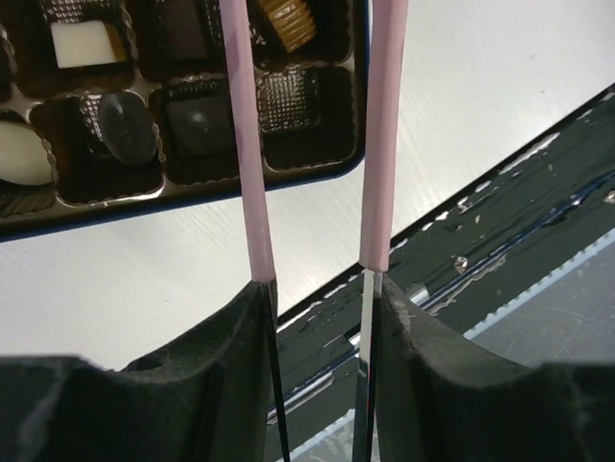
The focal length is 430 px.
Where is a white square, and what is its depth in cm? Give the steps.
Position in the image: (82, 43)
Edges: (54, 46), (110, 40)
Size in the image = sqrt((110 - 54)**2 + (46 - 40)**2) = 56 px
Physical size ~ 2.0 cm
Distance = focal length * physical size / size in the image = 430 * 2.0 / 56 = 15.4 cm
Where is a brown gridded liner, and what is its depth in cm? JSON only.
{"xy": [310, 80], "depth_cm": 21.0}
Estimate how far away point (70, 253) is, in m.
0.24
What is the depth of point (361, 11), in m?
0.17
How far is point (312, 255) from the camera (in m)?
0.28
